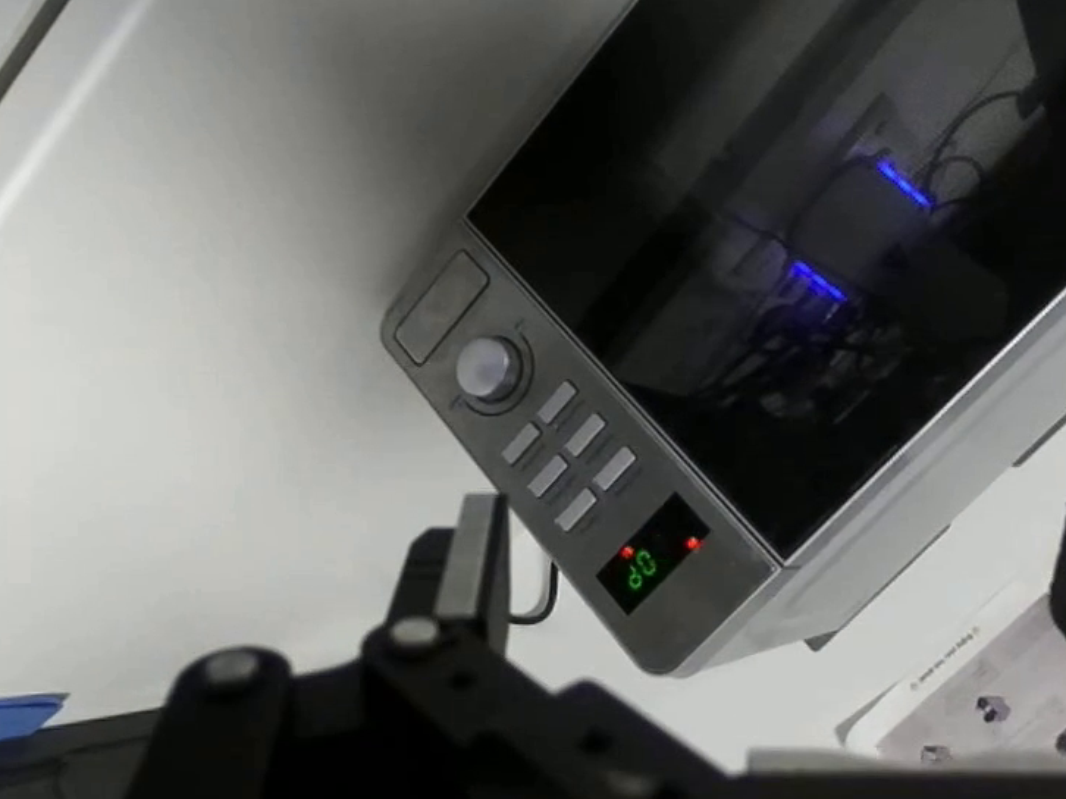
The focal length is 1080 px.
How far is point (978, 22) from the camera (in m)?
0.43
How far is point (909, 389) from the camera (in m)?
0.41
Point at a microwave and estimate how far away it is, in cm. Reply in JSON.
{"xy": [830, 216], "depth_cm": 44.3}
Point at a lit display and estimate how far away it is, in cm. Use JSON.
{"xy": [652, 555], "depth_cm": 44.5}
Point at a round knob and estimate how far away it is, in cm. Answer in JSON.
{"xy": [488, 370], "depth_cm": 48.4}
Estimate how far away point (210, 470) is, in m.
0.57
